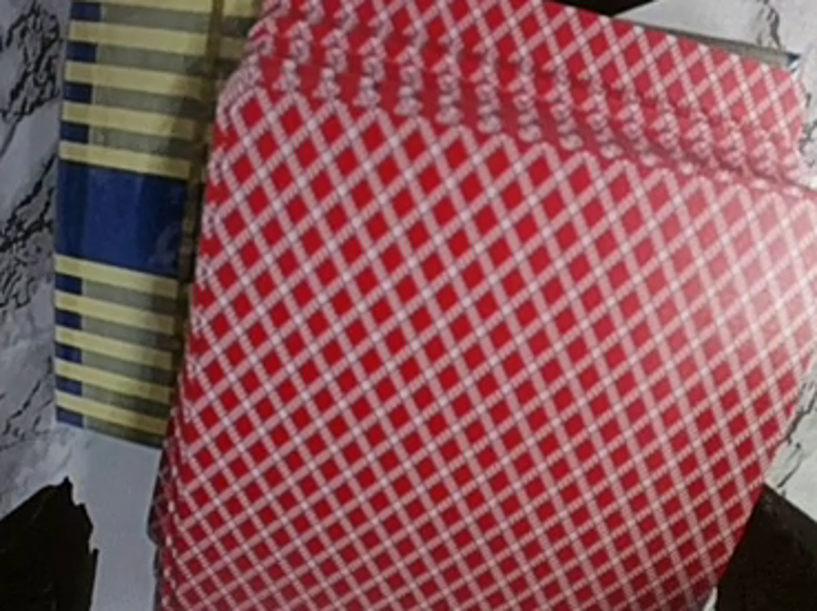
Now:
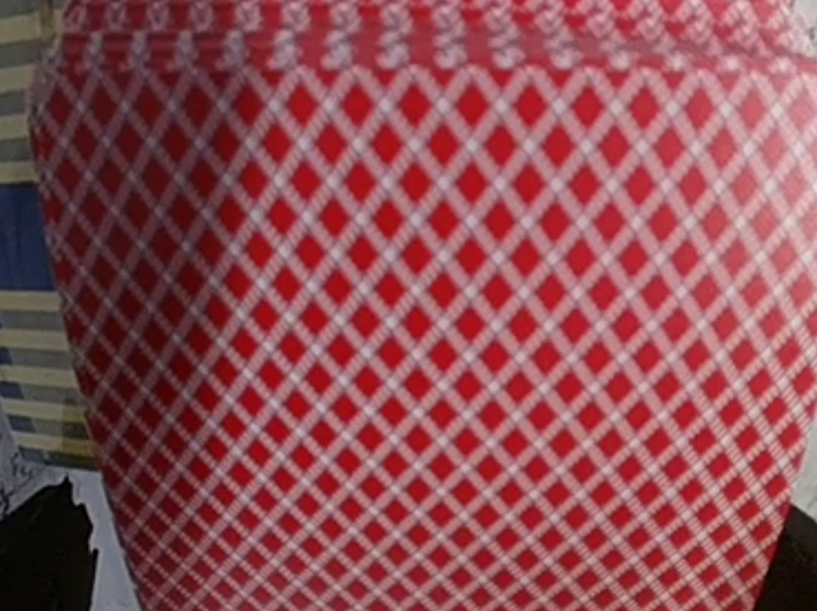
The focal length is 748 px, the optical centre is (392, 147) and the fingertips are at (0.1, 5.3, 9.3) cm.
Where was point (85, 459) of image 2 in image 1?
[125, 429]
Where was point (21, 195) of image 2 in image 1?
[143, 185]
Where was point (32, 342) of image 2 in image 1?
[108, 313]
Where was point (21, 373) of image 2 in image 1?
[87, 339]
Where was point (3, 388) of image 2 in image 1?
[62, 350]
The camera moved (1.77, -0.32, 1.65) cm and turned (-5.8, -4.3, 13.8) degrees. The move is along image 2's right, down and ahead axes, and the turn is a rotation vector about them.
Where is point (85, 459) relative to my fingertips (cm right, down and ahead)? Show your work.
In image 1: (125, 429)
Lens distortion: too large to triangulate
Estimated depth ~ 8.2 cm
Right of the camera ~ -3.8 cm
Down from the camera ~ 3.9 cm
Offset = (right, down, depth) - fingertips = (-3.8, 3.9, 8.2) - (0.1, 5.3, 9.3) = (-3.9, -1.4, -1.1) cm
Is that point where the fingertips would close? no
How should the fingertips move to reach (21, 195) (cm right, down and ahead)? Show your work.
In image 1: (143, 185)
Lens distortion: too large to triangulate
Estimated depth ~ 7.5 cm
Right of the camera ~ -4.0 cm
Down from the camera ~ 0.5 cm
Offset = (right, down, depth) - fingertips = (-4.0, 0.5, 7.5) - (0.1, 5.3, 9.3) = (-4.1, -4.8, -1.8) cm
Is that point where the fingertips would close? no
